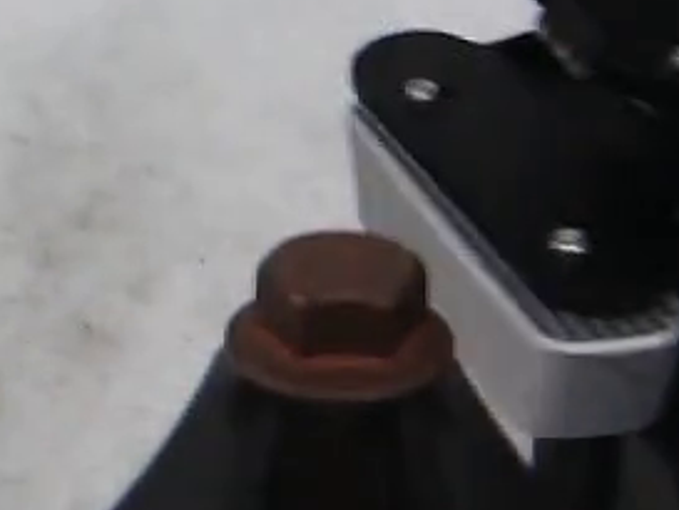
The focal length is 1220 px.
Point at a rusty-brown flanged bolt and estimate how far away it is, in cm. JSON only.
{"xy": [344, 327], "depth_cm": 10.3}
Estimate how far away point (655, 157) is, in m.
0.200
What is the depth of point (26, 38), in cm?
50.3
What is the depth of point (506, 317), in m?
0.187
